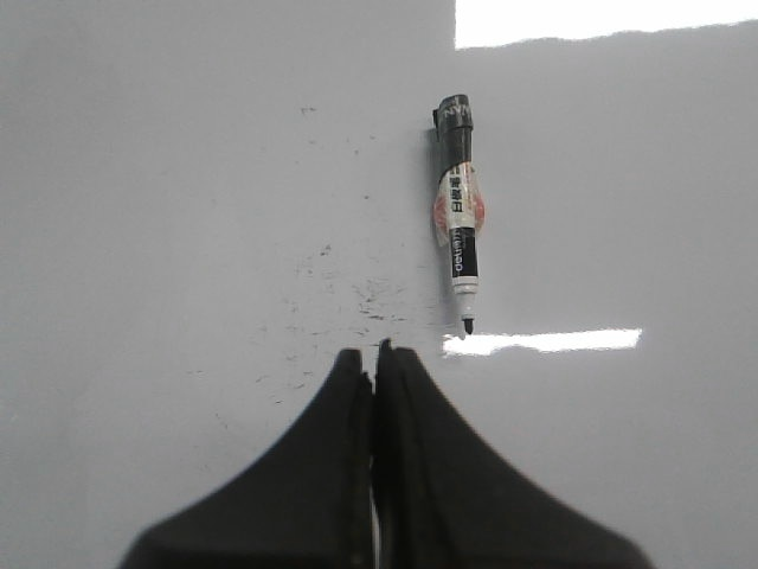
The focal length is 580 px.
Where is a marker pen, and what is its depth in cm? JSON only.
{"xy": [460, 224], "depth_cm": 32.3}
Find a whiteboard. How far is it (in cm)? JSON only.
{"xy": [155, 178], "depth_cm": 36.3}
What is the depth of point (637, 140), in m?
0.351
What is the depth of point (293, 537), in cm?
5.3
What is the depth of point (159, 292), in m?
0.348
